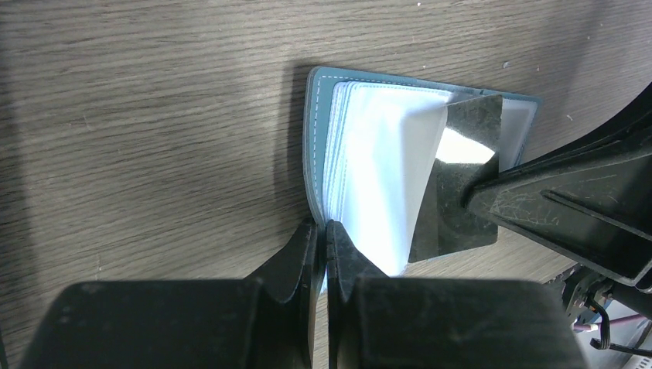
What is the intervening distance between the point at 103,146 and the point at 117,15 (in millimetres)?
39

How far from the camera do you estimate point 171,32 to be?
0.331ft

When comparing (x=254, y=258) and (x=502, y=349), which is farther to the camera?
(x=254, y=258)

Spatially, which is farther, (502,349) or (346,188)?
(346,188)

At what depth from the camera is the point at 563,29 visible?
0.19 meters

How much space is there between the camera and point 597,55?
213mm

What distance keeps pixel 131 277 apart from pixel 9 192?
0.05 m

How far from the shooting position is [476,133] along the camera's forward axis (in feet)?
0.55

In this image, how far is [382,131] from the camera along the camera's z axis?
147 millimetres

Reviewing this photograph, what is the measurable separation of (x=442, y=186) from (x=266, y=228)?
0.09m

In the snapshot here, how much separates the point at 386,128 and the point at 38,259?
5.37 inches

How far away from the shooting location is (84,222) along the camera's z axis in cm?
11.0

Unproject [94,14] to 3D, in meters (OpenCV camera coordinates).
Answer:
(-0.064, -0.047, 0.091)

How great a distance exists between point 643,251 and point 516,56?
0.11 m

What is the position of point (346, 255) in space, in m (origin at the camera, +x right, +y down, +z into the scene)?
(0.006, 0.021, 0.098)

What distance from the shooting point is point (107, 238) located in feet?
0.38

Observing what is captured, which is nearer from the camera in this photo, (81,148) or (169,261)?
(81,148)

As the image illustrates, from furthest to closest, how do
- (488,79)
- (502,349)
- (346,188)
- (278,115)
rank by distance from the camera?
(488,79) > (346,188) > (278,115) > (502,349)

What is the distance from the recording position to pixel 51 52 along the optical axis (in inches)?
3.54

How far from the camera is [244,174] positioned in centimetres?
13.1

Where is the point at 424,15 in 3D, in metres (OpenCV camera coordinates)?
(0.042, -0.071, 0.141)

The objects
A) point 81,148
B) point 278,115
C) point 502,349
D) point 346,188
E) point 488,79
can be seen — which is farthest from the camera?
point 488,79

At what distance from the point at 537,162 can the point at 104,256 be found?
0.651 ft
